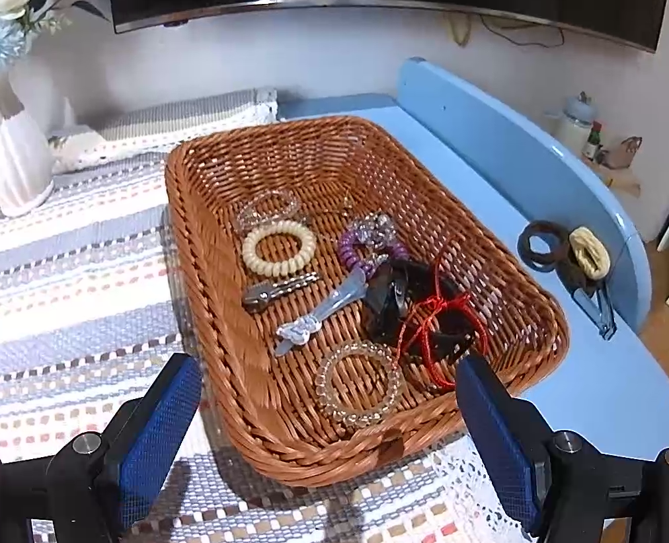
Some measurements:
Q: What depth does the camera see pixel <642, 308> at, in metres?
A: 0.274 m
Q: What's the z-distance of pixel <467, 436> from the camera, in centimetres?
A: 22.3 cm
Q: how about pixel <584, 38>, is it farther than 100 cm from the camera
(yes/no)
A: No
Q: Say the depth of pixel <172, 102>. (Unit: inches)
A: 18.9 in
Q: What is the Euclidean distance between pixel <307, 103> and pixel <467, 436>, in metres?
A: 0.480 m
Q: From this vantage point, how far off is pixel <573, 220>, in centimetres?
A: 32.4 cm
